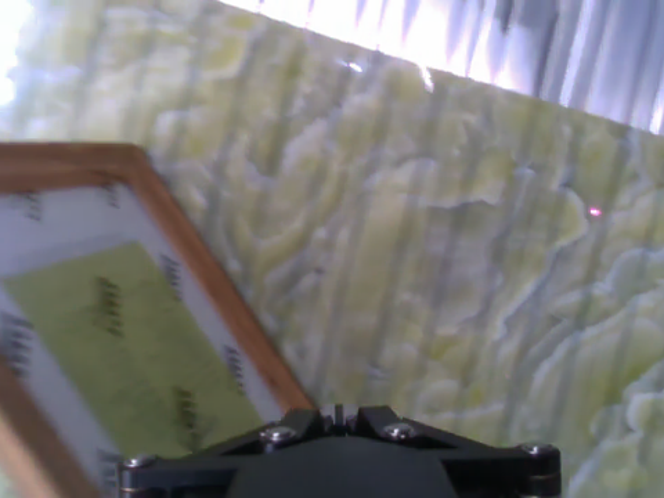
How much extra depth does the surface at x=159, y=169 have over the surface at x=111, y=432, in millimeters?
Roughly 189 millimeters
what is distance between the surface at x=159, y=169 and the surface at x=111, y=432
(Unit: millimeters)
Roughly 248 millimeters
Could you estimate how far the surface at x=219, y=253 is from the camera, in millimeters?
Roughly 514 millimeters
Quick one: the surface at x=638, y=412 or the surface at x=80, y=184, which is farther out from the camera?
The surface at x=638, y=412
